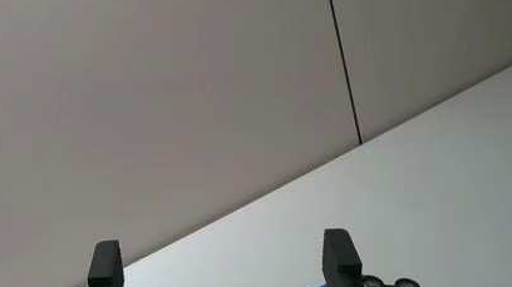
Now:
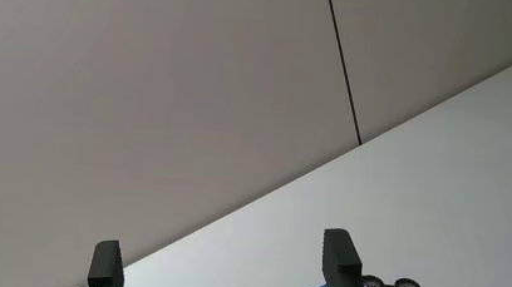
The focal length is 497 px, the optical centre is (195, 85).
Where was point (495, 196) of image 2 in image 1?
[496, 195]
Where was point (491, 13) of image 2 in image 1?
[492, 12]
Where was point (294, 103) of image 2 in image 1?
[294, 102]
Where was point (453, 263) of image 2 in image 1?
[454, 263]
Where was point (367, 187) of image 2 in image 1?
[367, 187]
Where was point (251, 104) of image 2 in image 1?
[252, 104]
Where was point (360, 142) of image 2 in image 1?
[361, 141]
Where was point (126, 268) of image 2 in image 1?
[126, 268]
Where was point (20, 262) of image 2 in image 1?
[20, 262]
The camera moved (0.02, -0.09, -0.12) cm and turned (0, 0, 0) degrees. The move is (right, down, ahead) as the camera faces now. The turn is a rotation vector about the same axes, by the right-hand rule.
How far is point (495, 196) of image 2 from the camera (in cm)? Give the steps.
Match in image 1: (496, 195)
Lens distortion: small
With the camera's turn undone = (496, 195) rotated by (0, 0, 0) degrees = (496, 195)
Shift in x = 496 − 495 = 1 px, too small to triangulate
Estimated depth ≈ 50.6 cm
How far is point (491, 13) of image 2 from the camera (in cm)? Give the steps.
Match in image 1: (492, 12)
Lens distortion: small
With the camera's turn undone = (492, 12) rotated by (0, 0, 0) degrees = (492, 12)
Shift in x = 492 − 491 = 1 px, too small to triangulate
Estimated depth ≈ 73.9 cm
